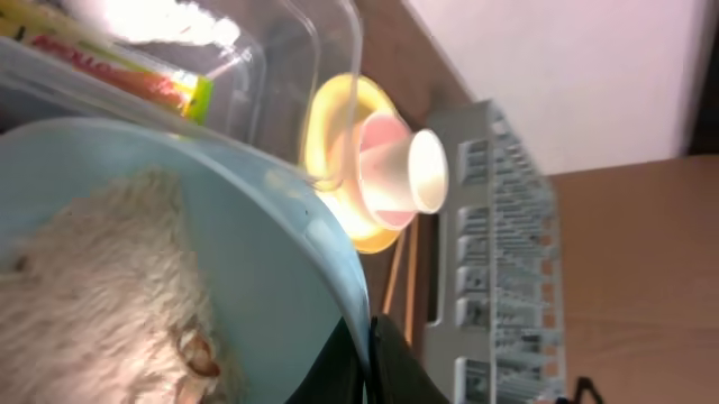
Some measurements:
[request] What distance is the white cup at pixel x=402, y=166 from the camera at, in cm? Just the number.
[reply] 31.4
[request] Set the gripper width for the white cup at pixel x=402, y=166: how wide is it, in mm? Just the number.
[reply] 63
